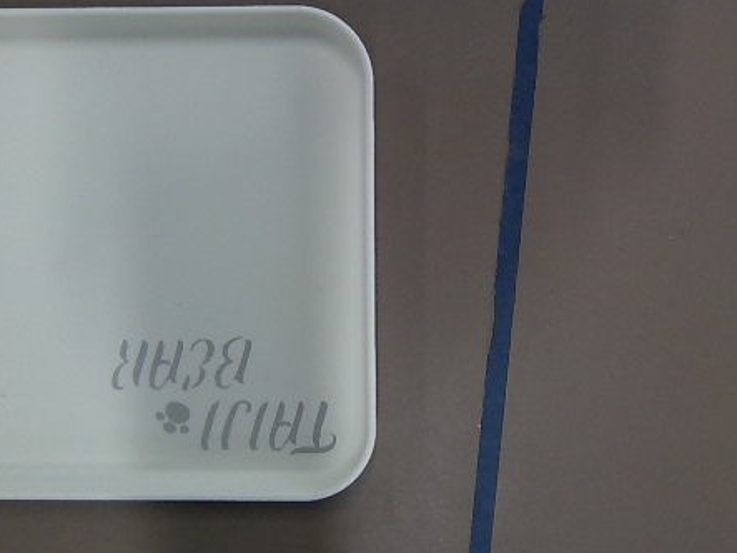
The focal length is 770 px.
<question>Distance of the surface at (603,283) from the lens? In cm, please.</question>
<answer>34.9</answer>
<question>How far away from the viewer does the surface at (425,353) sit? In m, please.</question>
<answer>0.359</answer>
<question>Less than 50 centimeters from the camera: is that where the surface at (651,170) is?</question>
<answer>Yes.</answer>
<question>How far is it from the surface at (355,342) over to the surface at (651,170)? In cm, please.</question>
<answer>15.7</answer>
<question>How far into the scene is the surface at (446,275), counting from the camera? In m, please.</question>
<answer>0.354</answer>
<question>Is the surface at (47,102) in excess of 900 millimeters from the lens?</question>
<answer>No.</answer>
